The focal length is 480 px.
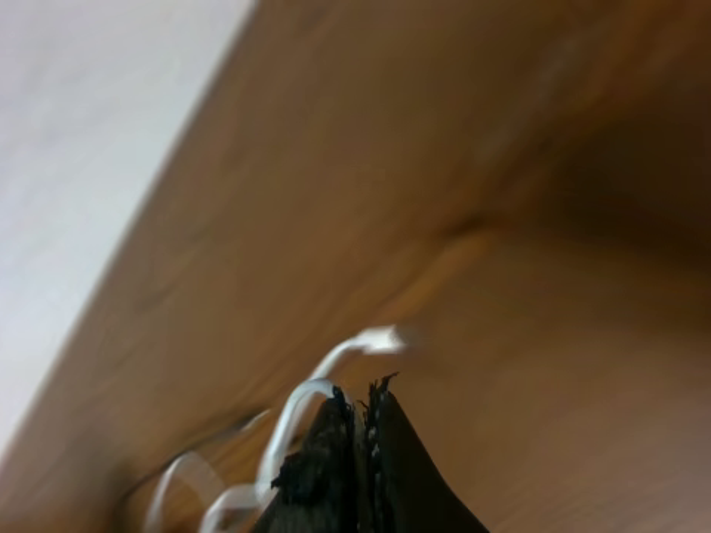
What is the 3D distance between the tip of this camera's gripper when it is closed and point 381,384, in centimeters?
21.0

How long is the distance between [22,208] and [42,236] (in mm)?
42

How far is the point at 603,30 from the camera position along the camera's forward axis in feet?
0.805

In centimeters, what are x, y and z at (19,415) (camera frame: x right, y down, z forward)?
(-49.6, 22.0, 69.4)

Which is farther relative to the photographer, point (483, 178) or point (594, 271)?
point (483, 178)

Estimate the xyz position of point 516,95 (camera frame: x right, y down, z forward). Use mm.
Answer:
(90, -96, 271)

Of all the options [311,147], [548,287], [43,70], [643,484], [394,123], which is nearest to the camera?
[643,484]

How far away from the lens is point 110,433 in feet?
1.674

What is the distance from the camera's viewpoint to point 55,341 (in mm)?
636

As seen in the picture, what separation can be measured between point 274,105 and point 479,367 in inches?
10.91

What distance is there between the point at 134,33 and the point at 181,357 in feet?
0.985

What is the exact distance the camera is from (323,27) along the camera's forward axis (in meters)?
0.383

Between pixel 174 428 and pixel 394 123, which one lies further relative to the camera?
pixel 174 428

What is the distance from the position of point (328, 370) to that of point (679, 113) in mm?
244

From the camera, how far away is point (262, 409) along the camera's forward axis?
0.365m

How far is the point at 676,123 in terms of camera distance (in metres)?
0.219

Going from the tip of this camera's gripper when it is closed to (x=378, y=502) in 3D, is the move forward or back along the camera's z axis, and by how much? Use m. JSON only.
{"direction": "back", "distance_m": 0.033}

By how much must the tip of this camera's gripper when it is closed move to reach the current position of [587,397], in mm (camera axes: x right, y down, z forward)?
(111, 27, 132)

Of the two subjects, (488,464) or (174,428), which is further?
(174,428)

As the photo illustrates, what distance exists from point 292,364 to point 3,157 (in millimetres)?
350

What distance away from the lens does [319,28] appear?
38.7 centimetres

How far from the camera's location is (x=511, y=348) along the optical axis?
0.252m

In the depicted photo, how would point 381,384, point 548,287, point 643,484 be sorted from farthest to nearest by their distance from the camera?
point 381,384 → point 548,287 → point 643,484

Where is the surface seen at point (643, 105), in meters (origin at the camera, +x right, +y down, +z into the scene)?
(0.137, -0.076, 0.229)

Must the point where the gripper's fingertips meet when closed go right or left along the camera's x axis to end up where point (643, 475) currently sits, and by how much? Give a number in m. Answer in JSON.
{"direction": "right", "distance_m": 0.127}

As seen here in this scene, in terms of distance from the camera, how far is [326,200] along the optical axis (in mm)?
353

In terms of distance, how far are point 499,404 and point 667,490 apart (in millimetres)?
77
